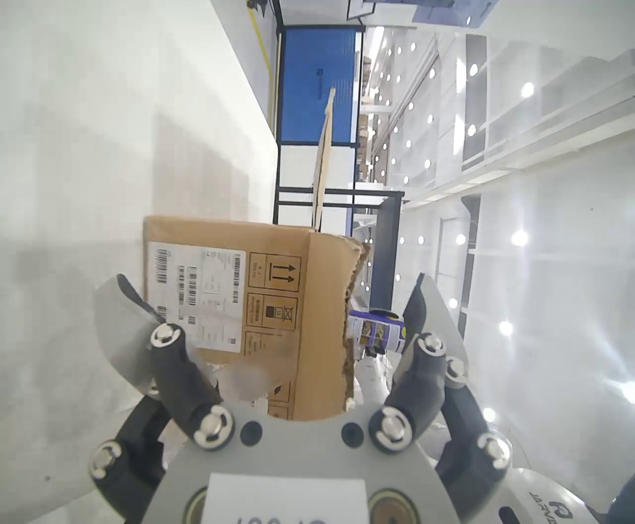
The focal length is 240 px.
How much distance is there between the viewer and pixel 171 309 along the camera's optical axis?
224 millimetres

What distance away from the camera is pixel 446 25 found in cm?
267.4

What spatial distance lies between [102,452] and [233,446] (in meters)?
0.05

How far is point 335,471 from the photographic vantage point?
56mm

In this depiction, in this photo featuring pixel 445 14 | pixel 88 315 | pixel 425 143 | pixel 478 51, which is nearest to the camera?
pixel 88 315

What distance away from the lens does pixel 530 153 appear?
2812 mm

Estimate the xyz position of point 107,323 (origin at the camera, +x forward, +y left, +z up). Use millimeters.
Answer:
(85, 72, -21)

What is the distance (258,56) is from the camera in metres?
2.33

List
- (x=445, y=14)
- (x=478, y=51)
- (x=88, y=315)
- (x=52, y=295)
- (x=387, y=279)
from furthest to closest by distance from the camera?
(x=478, y=51) > (x=445, y=14) > (x=387, y=279) > (x=88, y=315) > (x=52, y=295)

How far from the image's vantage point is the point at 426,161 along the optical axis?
5.07 metres

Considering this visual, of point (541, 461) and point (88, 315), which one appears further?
point (541, 461)

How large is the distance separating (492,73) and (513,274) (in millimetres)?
3092

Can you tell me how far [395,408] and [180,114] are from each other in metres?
0.33

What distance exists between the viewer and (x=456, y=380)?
3.09 inches

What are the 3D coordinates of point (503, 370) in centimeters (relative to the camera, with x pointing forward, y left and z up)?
(335.2, -297.5, -154.1)

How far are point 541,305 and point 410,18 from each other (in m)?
3.90

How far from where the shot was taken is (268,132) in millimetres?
648

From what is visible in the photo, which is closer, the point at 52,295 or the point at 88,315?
the point at 52,295

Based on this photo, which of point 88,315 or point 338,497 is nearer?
point 338,497

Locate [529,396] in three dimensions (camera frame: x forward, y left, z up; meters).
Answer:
(2.872, -2.970, -1.704)

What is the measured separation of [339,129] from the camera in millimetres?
3067

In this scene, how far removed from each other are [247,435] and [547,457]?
439.4 cm

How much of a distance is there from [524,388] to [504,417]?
60.9 centimetres
